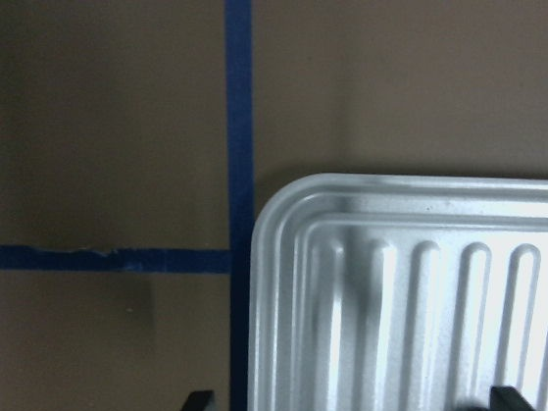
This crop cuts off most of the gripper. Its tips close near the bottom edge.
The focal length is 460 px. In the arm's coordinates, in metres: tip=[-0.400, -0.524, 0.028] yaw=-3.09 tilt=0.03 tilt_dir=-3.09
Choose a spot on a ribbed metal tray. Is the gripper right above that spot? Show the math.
Ribbed metal tray: pixel (408, 293)
Spot straight below the gripper: (341, 360)
Gap right in the image ≈ 0.029 m
Gap up in the image ≈ 0.029 m
Image right, in the arm's axes = (cos(yaw), sin(yaw)) = (cos(-3.09), sin(-3.09)) = (-0.999, -0.052)
Image up, in the arm's axes = (-sin(yaw), cos(yaw)) = (0.052, -0.999)
Move = gap right × image right + gap up × image up = 0.029 × (-0.999, -0.052) + 0.029 × (0.052, -0.999) = (-0.027, -0.030) m
New position = tip + move = (-0.400, -0.524) + (-0.027, -0.030) = (-0.427, -0.554) m
Length of the move = √((-0.027)² + (-0.030)²) = 0.040 m
Lined up (within 0.02 m)? 0.040 ≥ 0.02, so no
